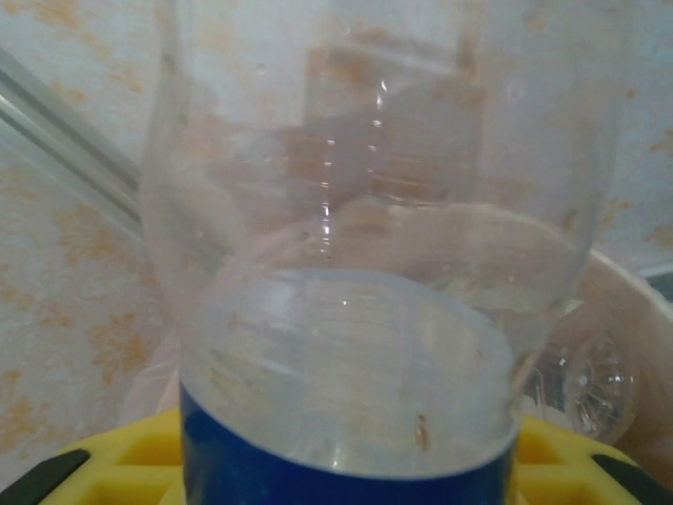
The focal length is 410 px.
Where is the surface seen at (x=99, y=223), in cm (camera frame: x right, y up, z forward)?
(-19.2, 2.5, 34.1)

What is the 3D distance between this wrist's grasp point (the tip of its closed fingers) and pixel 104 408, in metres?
0.279

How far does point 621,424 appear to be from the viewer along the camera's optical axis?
0.558ft

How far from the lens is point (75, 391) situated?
0.937 feet

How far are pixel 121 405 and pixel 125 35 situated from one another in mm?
264

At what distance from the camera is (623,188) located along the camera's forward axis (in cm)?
36.1

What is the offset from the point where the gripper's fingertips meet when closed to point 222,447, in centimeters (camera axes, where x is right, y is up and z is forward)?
(-1.8, 0.4, -2.8)

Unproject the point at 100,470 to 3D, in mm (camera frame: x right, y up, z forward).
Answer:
(-33, -31, 58)

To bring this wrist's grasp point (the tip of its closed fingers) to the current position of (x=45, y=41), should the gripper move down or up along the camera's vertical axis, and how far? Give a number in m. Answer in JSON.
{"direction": "up", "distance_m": 0.174}

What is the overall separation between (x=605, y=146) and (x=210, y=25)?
0.312m

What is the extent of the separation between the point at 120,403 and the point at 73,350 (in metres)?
0.055

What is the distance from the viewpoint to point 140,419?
22.9 centimetres

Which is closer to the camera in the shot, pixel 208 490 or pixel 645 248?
pixel 208 490

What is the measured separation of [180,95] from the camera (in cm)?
28.4

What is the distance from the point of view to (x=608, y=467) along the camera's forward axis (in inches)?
2.32

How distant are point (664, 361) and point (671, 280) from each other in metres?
0.345

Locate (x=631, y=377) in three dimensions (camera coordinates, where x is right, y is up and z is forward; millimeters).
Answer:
(123, -50, 167)

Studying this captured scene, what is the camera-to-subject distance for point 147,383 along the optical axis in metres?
0.240

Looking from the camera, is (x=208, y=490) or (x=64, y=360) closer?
(x=208, y=490)

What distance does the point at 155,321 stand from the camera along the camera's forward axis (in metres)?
0.365

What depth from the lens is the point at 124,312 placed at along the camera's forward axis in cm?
34.0

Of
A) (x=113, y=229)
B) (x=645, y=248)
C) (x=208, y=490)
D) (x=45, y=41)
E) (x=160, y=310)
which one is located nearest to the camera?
(x=208, y=490)

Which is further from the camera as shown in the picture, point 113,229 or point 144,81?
point 113,229

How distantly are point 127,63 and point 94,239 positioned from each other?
0.139m

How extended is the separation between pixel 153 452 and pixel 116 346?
0.291 m

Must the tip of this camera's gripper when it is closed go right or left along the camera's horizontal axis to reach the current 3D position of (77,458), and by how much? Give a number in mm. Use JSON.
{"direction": "left", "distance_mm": 39}

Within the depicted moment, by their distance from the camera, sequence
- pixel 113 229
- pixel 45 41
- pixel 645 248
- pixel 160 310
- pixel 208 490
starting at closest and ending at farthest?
1. pixel 208 490
2. pixel 45 41
3. pixel 113 229
4. pixel 160 310
5. pixel 645 248
